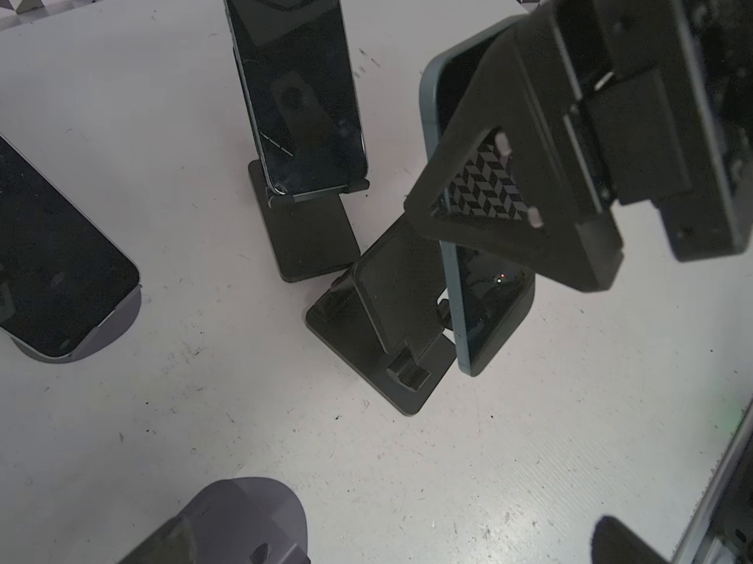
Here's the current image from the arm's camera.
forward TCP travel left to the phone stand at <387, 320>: 155 millimeters
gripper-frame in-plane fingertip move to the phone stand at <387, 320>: 8 millimeters right, 35 millimeters down
